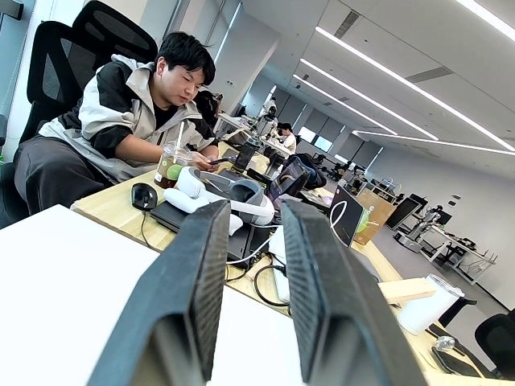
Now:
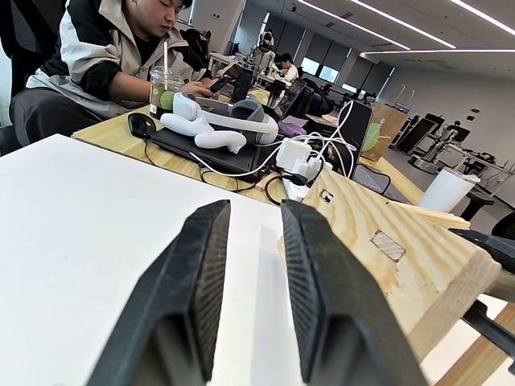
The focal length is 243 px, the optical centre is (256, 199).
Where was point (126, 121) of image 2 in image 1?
[130, 190]
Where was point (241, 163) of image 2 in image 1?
[234, 247]
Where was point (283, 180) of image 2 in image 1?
[274, 270]
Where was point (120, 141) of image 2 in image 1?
[119, 213]
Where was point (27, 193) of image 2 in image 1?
[13, 281]
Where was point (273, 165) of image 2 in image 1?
[265, 251]
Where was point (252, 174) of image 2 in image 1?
[243, 261]
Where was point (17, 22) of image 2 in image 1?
[44, 73]
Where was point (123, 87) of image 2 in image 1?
[131, 149]
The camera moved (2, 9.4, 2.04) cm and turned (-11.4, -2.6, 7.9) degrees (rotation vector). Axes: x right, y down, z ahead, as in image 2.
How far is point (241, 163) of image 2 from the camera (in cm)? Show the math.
Same point in image 1: (234, 247)
Lens distortion: small
With the camera's turn undone = (234, 247) rotated by (11.4, 2.6, -7.9) degrees = (249, 200)
Parallax in y = 200 - 163 = 37 px
Pixels from centre = 200 - 199 = 1 px
Depth = (focal length * move down - pixels from centre * move ahead) / parallax = (243 * 9.4 - 1 * 2.04) / 37 = (2284.2 - 2.04) / 37 = 2282.16 / 37 = 61.7 cm
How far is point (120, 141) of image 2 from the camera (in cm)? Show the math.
Same point in image 1: (119, 213)
Lens distortion: small
With the camera's turn undone = (119, 213) rotated by (11.4, 2.6, -7.9) degrees = (133, 182)
Parallax in y = 182 - 141 = 41 px
Pixels from centre = 182 - 199 = -17 px
Depth = (focal length * move down - pixels from centre * move ahead) / parallax = (243 * 9.4 - (-17) * 2.04) / 41 = (2284.2 - (-34.68)) / 41 = 2318.88 / 41 = 56.6 cm
